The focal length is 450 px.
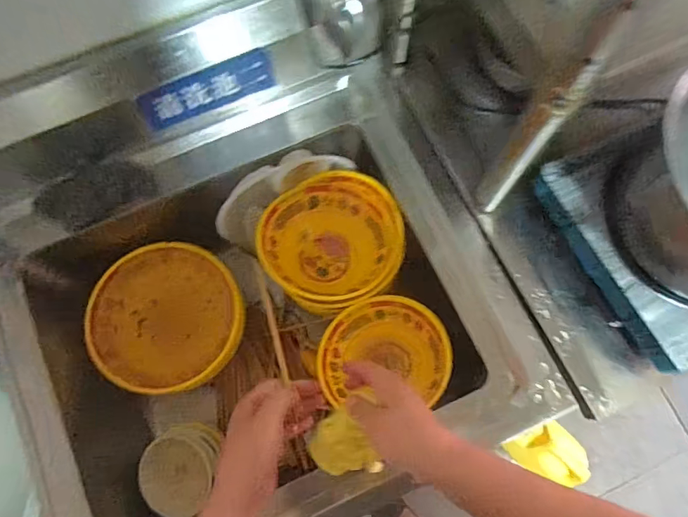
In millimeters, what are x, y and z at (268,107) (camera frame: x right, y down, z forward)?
(-108, -214, 668)

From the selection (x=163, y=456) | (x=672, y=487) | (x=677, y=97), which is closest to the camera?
(x=677, y=97)

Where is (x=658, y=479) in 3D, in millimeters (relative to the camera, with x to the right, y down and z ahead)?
(848, 597, 1163)

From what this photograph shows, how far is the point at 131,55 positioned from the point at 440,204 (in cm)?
43.8

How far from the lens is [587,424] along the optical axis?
1.174m

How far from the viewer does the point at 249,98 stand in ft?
2.153

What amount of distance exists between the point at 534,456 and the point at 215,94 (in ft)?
3.193

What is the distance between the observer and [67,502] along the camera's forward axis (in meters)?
0.518

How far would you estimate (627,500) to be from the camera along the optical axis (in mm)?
1152

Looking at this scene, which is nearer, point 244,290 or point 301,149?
point 301,149

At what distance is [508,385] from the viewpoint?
54.8 cm

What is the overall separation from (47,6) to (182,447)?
0.651 m

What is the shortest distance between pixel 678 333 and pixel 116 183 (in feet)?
2.406

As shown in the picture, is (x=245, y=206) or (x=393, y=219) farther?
(x=245, y=206)

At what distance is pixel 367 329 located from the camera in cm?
64.9

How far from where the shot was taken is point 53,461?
53.3 cm

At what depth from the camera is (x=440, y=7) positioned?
0.577 meters

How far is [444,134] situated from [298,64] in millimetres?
221

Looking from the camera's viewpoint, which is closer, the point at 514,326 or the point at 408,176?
the point at 514,326

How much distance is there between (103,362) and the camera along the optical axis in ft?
2.205

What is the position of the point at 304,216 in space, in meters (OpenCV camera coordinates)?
(-0.060, -0.062, 0.707)

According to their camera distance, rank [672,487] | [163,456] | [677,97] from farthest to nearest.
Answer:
[672,487]
[163,456]
[677,97]

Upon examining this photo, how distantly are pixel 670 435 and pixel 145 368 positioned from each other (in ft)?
4.401
